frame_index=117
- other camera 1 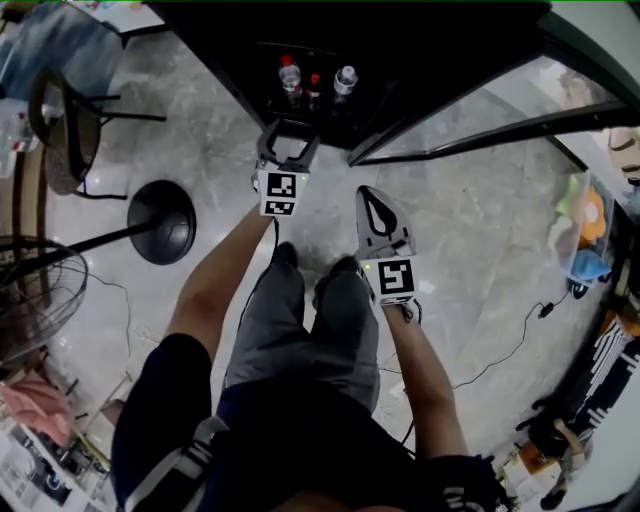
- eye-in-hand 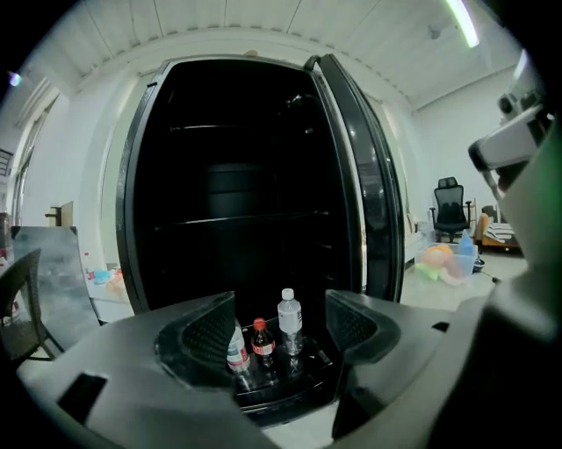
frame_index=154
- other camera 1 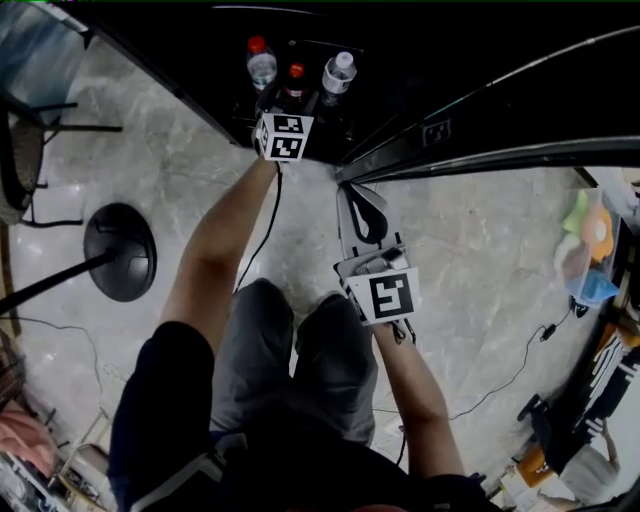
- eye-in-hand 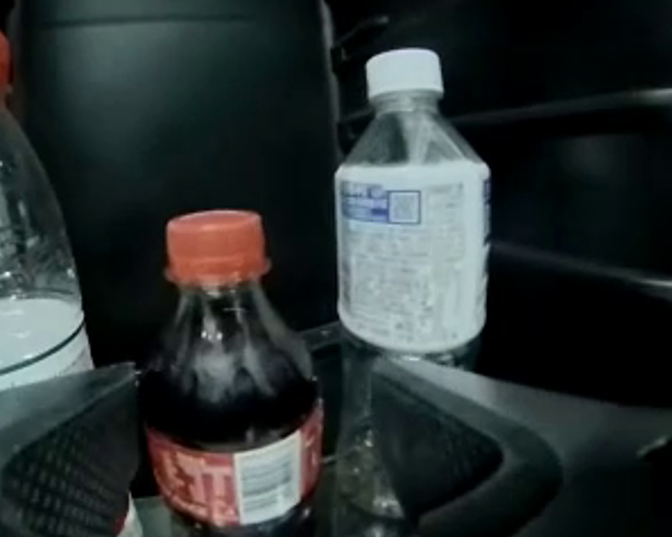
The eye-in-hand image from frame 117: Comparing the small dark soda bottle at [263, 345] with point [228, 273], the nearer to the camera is the small dark soda bottle at [263, 345].
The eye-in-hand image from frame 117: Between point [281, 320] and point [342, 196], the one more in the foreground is point [342, 196].
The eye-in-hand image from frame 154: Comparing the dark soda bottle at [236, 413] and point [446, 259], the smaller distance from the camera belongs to the dark soda bottle at [236, 413].
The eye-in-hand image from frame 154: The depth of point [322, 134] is 0.305 meters.
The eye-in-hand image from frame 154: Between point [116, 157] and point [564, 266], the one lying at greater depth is point [116, 157].
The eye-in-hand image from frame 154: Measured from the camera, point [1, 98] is 0.069 meters away.
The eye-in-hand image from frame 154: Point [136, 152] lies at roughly 0.235 meters from the camera.
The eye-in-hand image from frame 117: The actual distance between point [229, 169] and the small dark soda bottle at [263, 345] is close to 0.562 meters.
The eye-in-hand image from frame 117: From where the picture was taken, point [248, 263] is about 0.470 meters away.
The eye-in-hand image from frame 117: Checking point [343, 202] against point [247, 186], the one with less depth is point [343, 202].
